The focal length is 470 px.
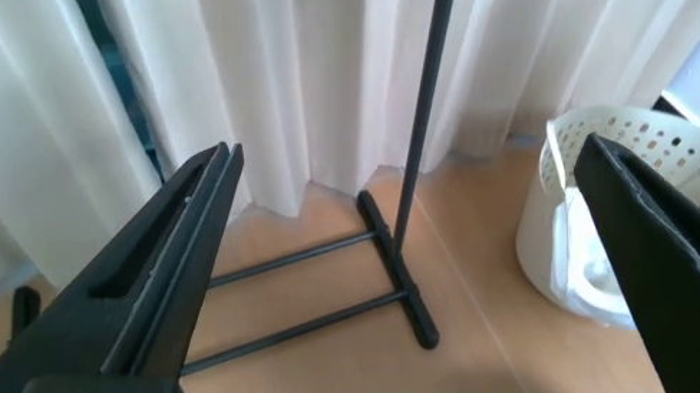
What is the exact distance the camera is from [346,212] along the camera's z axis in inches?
46.55

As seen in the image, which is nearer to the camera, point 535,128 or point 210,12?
point 210,12

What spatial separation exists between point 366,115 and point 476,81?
29.8 centimetres

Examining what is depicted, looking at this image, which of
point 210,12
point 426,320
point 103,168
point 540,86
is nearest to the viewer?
point 210,12

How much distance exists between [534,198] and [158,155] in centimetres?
72.5

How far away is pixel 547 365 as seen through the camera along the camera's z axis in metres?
0.96

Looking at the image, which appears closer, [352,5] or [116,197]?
[352,5]

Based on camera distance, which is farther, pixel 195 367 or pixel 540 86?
pixel 540 86

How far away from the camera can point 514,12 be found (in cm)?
91.8

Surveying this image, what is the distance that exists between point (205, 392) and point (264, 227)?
1.257ft

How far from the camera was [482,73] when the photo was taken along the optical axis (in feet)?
3.46

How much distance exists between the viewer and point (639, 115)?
0.98m

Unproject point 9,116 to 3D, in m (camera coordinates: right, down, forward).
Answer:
(-0.518, -0.122, 0.731)

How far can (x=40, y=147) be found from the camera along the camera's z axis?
801 mm

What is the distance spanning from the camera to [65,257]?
0.96m

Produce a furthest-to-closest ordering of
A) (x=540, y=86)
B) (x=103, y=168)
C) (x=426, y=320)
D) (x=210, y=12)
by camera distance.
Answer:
(x=540, y=86) > (x=426, y=320) > (x=103, y=168) > (x=210, y=12)

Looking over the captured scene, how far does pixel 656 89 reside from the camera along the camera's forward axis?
4.304 ft

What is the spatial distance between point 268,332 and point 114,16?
65.9 centimetres

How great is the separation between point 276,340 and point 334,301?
14.8cm

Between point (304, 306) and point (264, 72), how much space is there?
51.4cm

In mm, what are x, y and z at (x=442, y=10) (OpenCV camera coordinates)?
(114, -229, 561)

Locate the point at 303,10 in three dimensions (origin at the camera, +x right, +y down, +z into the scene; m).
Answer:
(-0.080, -0.322, 0.802)

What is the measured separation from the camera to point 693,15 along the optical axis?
3.644 ft
